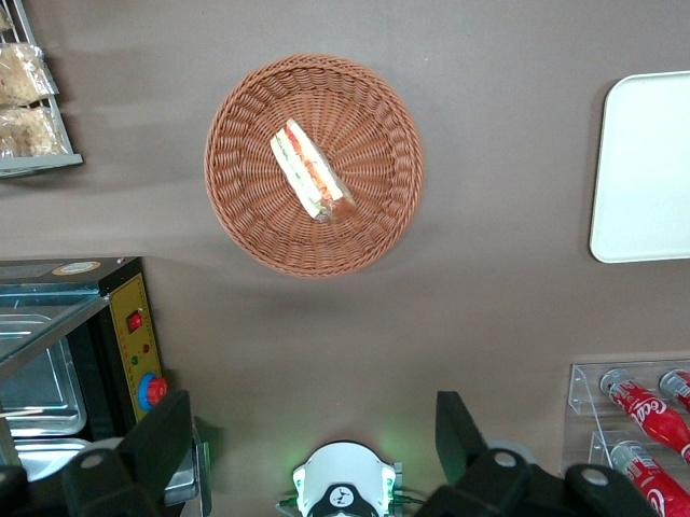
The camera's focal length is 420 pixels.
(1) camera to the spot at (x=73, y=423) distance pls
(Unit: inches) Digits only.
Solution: 23.1
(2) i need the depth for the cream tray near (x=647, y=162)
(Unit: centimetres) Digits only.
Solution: 59.5
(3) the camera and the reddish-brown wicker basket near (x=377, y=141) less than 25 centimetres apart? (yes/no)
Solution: no
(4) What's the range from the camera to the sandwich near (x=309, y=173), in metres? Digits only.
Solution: 0.514
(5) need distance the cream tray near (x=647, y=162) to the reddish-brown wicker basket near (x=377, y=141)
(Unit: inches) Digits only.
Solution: 15.3
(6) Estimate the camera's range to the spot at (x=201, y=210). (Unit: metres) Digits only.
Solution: 0.630
